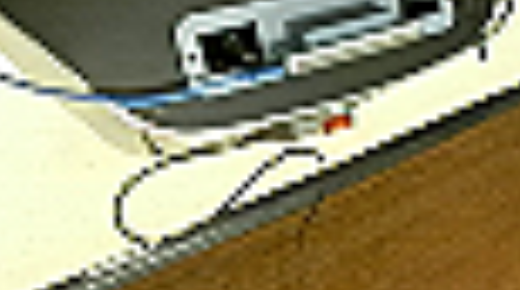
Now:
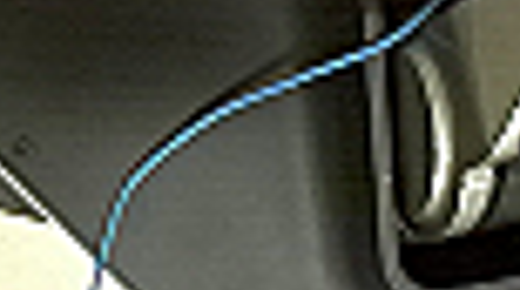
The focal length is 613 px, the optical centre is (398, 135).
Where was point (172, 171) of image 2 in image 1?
out of view
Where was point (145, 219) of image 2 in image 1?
out of view
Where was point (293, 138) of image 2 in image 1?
out of view
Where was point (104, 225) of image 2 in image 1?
out of view
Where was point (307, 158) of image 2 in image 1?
out of view
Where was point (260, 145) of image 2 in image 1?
out of view
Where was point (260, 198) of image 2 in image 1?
out of view
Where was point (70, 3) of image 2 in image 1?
out of view
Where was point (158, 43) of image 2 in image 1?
out of view
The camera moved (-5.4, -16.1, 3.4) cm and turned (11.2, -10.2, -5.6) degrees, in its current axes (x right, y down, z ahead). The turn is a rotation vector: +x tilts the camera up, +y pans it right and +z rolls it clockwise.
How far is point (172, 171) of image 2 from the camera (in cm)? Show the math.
Match in image 1: out of view, so can't triangulate
Depth by eye: about 32.9 cm
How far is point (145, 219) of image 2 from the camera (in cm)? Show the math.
Match in image 1: out of view, so can't triangulate
Depth by eye: about 32.7 cm
